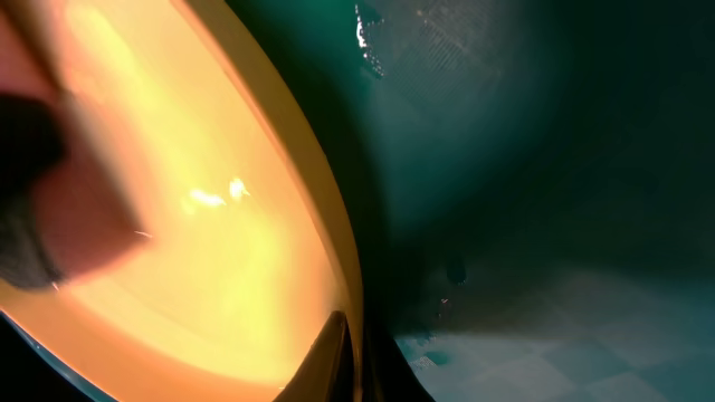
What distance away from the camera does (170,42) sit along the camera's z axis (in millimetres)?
74

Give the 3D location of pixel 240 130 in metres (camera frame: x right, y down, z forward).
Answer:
(-0.025, -0.015, 0.078)

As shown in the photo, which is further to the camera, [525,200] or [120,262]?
[120,262]

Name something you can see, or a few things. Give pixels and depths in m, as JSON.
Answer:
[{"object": "plate", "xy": [212, 191], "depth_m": 0.092}]

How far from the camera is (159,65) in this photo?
0.256 ft

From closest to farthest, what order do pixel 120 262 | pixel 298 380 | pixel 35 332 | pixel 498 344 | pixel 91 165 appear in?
pixel 298 380
pixel 498 344
pixel 91 165
pixel 120 262
pixel 35 332

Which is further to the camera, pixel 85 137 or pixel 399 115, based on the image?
pixel 85 137

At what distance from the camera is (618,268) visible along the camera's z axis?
0.06m

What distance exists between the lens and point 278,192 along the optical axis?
83 mm

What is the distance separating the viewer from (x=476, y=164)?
0.211ft

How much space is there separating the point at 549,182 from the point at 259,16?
6.0 cm

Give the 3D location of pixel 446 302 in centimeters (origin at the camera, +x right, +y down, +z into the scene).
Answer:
(2.1, 2.3, 8.3)

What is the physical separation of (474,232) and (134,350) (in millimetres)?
164

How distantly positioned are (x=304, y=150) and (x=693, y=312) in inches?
3.02

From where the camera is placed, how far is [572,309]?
71 millimetres

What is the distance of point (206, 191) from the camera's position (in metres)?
0.09

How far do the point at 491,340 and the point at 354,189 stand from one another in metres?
0.05

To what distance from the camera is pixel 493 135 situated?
0.06 meters
